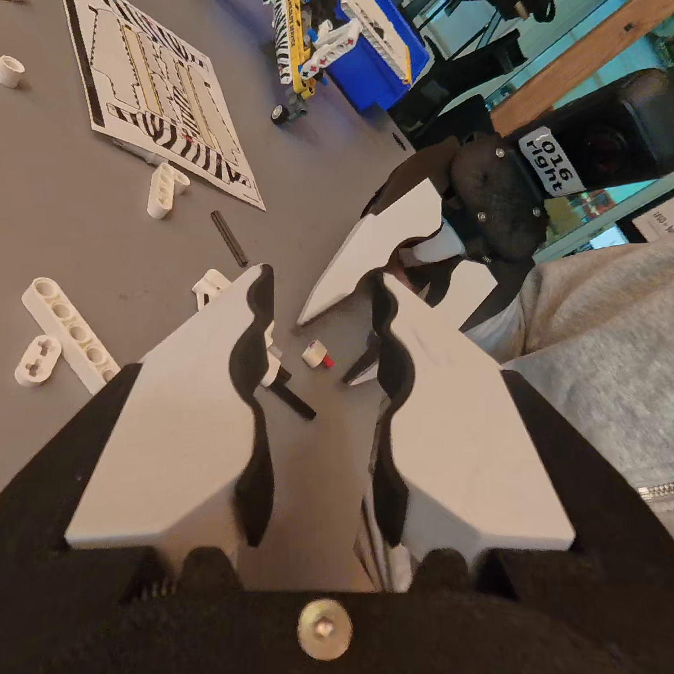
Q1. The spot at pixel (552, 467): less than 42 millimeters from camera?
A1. No

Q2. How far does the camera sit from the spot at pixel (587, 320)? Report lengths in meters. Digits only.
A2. 0.357

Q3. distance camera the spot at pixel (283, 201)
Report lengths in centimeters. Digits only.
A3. 29.9

